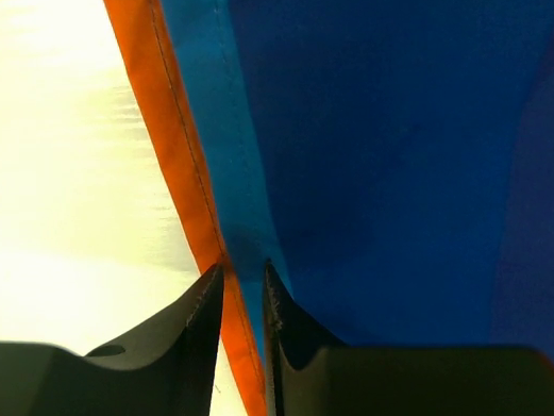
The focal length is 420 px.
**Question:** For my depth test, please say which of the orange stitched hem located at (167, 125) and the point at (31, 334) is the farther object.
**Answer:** The point at (31, 334)

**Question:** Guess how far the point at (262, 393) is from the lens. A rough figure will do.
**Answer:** Roughly 19 cm

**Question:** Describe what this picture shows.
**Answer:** A dark two-fingered gripper is positioned at the edge of a blue cloth with a stitched orange border, lying on a pale surface.

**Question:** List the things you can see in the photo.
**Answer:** Blue and orange cloth, black gripper fingers, pale surface

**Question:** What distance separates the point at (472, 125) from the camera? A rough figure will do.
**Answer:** Roughly 12 cm

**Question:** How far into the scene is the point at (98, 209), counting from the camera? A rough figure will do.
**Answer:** Roughly 14 cm

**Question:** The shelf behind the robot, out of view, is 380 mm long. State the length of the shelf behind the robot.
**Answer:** The shelf behind the robot is 380 mm long.

